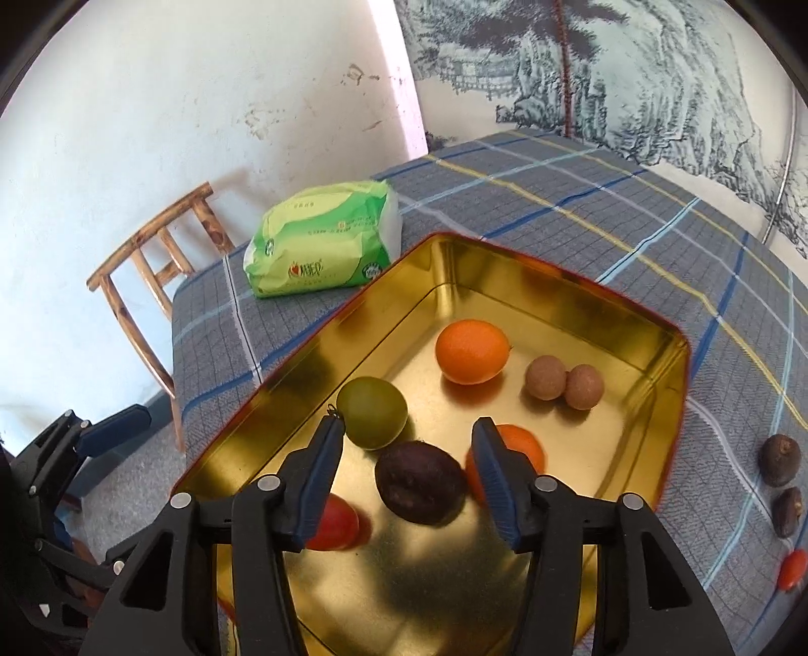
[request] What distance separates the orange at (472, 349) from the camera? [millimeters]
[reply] 157 mm.
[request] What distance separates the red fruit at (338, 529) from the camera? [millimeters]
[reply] 120 mm.
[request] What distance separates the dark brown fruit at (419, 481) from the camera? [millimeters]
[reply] 122 mm.
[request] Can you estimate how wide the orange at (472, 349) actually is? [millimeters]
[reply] 40 mm.
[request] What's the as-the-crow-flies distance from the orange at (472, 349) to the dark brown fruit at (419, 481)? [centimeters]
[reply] 7.1 cm.
